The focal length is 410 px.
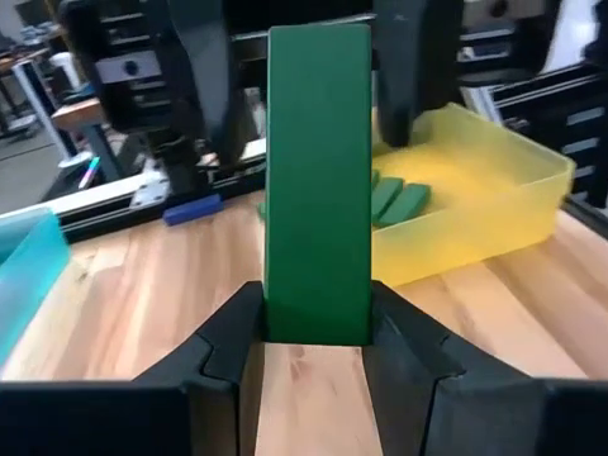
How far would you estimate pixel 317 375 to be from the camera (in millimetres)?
294

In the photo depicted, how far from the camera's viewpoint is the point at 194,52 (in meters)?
0.122

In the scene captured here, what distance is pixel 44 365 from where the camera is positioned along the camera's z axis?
357 mm

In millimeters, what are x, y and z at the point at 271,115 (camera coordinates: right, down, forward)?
(-8, -26, 95)

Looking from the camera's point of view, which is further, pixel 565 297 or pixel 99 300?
pixel 99 300

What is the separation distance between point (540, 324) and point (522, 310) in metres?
0.016

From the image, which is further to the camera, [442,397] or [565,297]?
[565,297]

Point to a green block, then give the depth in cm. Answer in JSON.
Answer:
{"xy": [318, 177], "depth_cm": 9.4}

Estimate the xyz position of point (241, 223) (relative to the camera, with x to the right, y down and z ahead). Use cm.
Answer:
(-7.6, -0.5, 49.2)

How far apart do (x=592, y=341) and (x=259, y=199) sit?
0.370 meters

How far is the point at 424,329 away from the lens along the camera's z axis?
0.079m

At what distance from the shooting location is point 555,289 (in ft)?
1.037

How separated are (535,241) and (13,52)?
5777 millimetres

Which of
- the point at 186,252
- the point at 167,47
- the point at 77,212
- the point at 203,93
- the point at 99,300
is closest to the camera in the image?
the point at 203,93

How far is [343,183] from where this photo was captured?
3.69 inches

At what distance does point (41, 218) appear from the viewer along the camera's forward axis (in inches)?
18.60

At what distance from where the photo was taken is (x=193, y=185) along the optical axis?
54.1 centimetres
